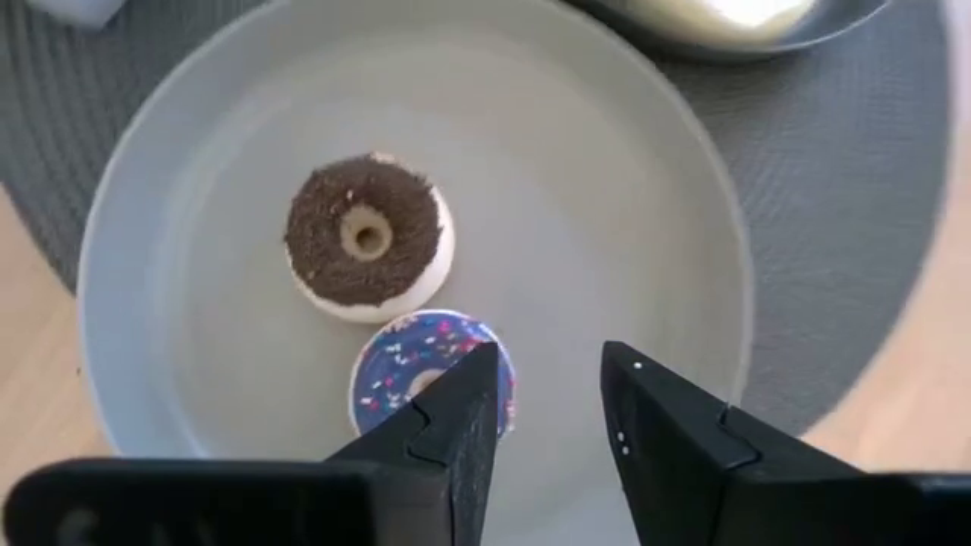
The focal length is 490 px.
In gripper coordinates, the offset from the fingertips to the cream donut at pixel <369, 240> is 0.045 meters to the left, 0.017 meters up and 0.040 meters forward.
The up/down move of the end effector in its own frame that lines it up with the plate at pixel <493, 90> is 0.058 meters up.
Compared with the jaws, the purple donut at pixel <427, 340> is off to the left.
Lining my fingers up with the plate at pixel <493, 90> takes a sideways move of 0.009 meters to the left.
The plate at pixel <493, 90> lies ahead of the gripper tips, along the gripper axis, by 0.094 meters.
